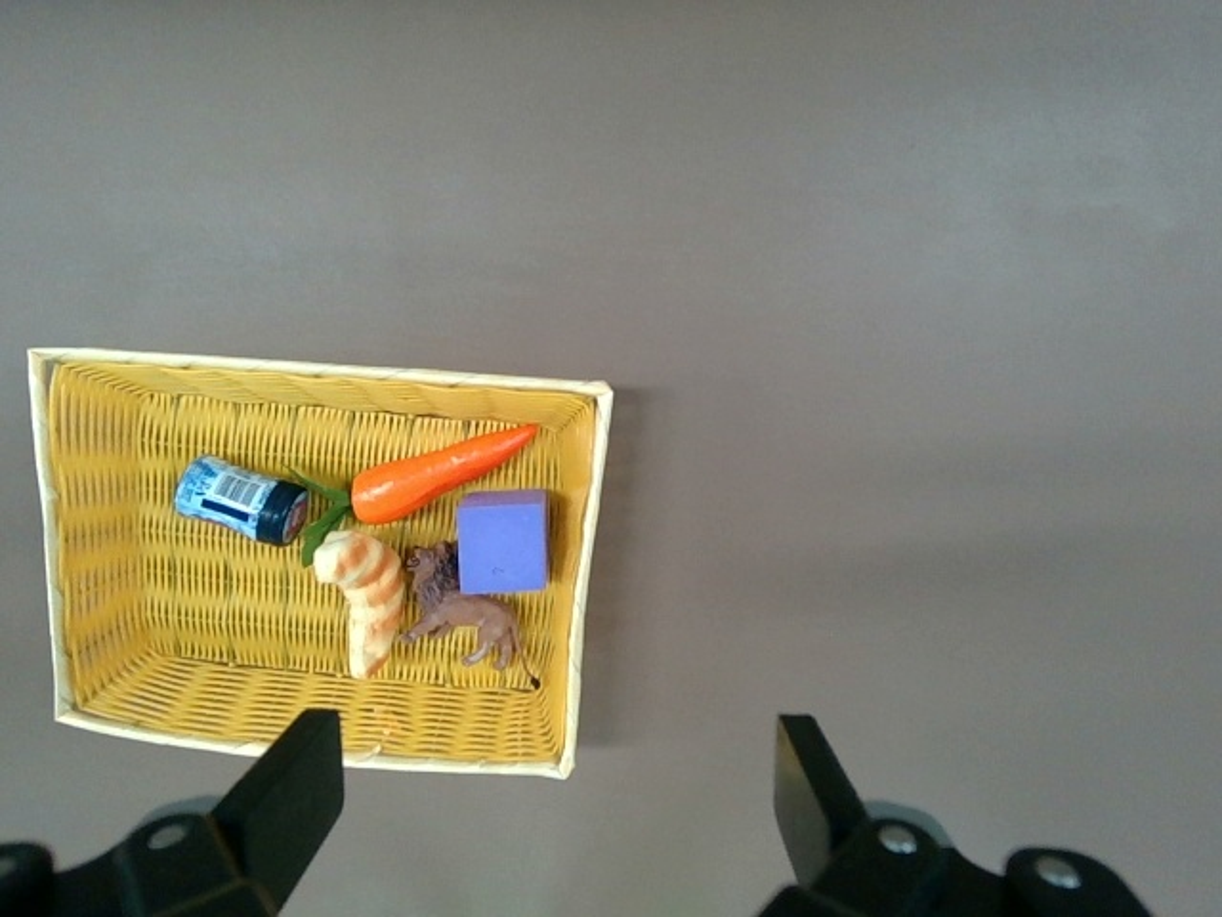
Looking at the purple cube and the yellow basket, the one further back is the yellow basket.
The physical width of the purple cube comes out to 61 mm.
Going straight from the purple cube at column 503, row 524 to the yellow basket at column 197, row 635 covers 288 mm.
